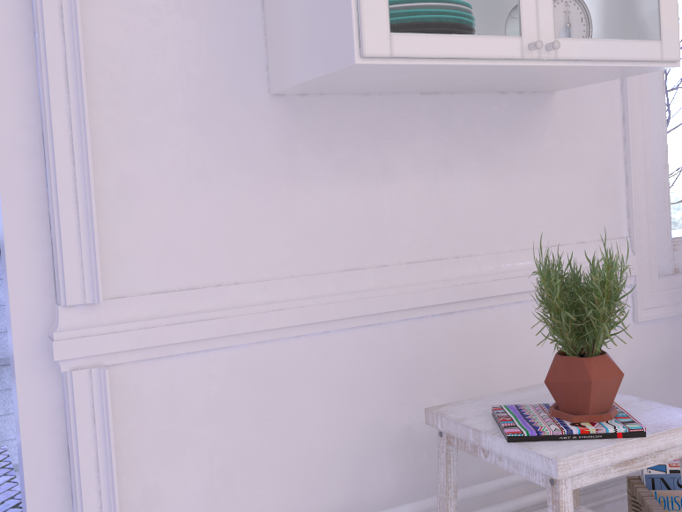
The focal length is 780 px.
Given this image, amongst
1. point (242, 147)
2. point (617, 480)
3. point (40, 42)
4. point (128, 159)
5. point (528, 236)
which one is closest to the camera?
point (40, 42)

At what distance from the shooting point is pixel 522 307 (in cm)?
207

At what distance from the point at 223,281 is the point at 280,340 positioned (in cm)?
19

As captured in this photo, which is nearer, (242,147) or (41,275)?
(41,275)

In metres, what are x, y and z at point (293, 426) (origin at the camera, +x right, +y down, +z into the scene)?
(-0.11, 0.38, 1.77)

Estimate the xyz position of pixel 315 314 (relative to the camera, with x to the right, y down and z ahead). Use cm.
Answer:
(-6, 13, 176)

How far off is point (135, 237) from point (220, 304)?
23 centimetres

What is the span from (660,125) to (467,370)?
974mm

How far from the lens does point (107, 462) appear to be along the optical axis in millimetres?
1542

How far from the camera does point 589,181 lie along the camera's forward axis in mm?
2159

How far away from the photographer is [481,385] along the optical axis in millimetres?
2017

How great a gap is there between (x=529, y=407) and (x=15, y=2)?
1.30 meters

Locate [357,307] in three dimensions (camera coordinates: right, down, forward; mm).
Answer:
(37, 119, 1808)

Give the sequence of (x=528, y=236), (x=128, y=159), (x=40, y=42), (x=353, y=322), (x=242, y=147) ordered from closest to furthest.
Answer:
(x=40, y=42) < (x=128, y=159) < (x=242, y=147) < (x=353, y=322) < (x=528, y=236)

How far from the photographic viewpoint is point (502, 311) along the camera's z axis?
2040 mm

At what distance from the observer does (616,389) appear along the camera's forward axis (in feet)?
4.97

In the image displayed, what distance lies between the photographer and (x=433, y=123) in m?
1.91

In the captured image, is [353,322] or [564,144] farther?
[564,144]

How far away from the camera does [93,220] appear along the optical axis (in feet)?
4.89

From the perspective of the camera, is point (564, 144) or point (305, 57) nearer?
point (305, 57)

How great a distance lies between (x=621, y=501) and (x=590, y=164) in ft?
3.10

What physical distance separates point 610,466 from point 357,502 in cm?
64

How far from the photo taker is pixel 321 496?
181cm
